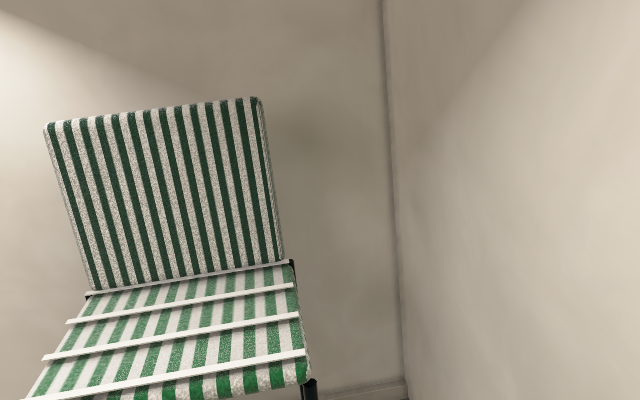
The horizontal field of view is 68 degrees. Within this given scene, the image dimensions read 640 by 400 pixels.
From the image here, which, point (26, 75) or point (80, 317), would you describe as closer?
point (80, 317)

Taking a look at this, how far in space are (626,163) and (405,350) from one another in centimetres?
163.6

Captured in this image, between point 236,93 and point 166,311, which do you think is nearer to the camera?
point 166,311

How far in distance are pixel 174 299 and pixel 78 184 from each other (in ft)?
1.512

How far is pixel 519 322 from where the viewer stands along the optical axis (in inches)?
39.78

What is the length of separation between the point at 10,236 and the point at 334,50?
1376 millimetres

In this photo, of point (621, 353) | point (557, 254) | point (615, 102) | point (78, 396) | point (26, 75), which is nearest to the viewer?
point (615, 102)

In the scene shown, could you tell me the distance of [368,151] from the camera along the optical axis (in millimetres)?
1833

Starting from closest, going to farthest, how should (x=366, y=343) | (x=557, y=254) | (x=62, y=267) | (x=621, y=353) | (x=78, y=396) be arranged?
(x=621, y=353), (x=557, y=254), (x=78, y=396), (x=62, y=267), (x=366, y=343)

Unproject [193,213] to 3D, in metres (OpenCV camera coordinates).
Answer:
(-0.410, 0.044, 1.524)

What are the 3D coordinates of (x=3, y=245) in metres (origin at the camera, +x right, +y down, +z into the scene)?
(-1.177, 0.169, 1.750)

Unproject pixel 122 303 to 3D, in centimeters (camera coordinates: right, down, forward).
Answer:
(-63.1, 33.0, 150.2)

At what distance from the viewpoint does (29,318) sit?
1.854 m

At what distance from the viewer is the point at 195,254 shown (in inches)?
61.77

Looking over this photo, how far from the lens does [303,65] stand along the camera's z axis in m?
1.697

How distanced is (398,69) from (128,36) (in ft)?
3.014

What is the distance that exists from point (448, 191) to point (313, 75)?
704mm

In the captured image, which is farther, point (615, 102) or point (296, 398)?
point (296, 398)

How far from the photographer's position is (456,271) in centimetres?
133.6

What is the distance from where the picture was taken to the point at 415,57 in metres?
1.408

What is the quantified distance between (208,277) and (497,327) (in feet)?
3.083

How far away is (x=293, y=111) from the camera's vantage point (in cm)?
174.4

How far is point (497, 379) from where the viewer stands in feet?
3.831
